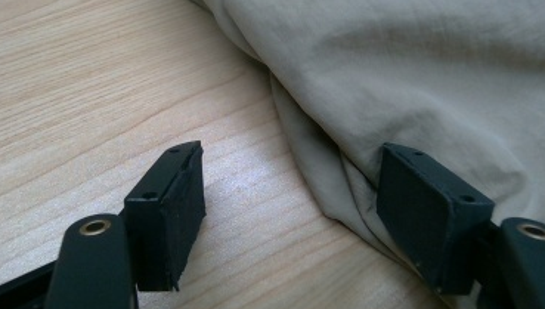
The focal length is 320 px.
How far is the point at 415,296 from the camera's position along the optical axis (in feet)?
0.325

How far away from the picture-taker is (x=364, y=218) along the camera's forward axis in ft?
0.311

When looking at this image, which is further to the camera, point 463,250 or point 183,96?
point 183,96

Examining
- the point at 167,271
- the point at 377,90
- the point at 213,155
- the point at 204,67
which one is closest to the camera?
the point at 167,271

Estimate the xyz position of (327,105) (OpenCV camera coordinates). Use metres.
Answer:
(0.016, -0.014, 0.094)

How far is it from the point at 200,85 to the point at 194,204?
0.066 m

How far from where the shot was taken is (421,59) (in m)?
0.101

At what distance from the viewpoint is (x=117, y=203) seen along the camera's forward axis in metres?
0.104

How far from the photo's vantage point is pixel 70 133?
4.52 inches

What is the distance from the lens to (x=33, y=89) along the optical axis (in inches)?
4.85

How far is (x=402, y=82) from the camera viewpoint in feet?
0.325

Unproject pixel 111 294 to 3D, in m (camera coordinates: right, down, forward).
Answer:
(-0.024, 0.021, 0.046)

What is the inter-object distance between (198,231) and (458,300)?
0.238ft

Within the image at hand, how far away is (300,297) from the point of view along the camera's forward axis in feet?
0.314

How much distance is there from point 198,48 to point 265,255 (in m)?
0.095

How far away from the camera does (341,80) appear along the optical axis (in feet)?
0.312

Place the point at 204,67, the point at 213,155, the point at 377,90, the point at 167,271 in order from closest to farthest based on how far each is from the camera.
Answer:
1. the point at 167,271
2. the point at 377,90
3. the point at 213,155
4. the point at 204,67

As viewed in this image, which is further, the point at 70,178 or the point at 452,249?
the point at 70,178

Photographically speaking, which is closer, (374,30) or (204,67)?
(374,30)

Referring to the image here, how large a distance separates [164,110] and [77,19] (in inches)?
2.79

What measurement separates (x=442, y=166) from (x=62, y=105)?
0.132 m

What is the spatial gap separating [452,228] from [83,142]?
0.385ft

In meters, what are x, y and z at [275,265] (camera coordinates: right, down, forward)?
(0.001, 0.034, 0.099)
